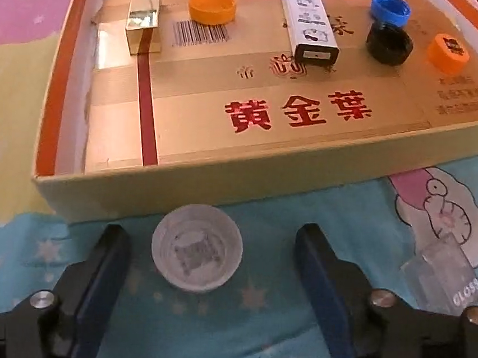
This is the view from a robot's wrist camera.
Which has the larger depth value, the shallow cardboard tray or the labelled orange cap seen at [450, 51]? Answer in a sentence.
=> Between the shallow cardboard tray and the labelled orange cap seen at [450, 51], the object deeper in the scene is the labelled orange cap.
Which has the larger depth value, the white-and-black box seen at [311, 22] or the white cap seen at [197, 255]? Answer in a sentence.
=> Between the white-and-black box seen at [311, 22] and the white cap seen at [197, 255], the object deeper in the scene is the white-and-black box.
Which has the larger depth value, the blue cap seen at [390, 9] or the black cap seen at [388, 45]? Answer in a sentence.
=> Between the blue cap seen at [390, 9] and the black cap seen at [388, 45], the object deeper in the scene is the blue cap.
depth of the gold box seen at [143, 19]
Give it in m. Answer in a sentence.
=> The gold box seen at [143, 19] sits 0.177 m from the camera.
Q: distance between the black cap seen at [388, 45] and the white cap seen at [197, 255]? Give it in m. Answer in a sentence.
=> The Euclidean distance from the black cap seen at [388, 45] to the white cap seen at [197, 255] measures 0.164 m.
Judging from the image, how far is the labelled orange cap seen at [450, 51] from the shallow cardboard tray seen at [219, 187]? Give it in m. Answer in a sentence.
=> In the real scene, the labelled orange cap seen at [450, 51] and the shallow cardboard tray are separated by 0.187 m, point to point.
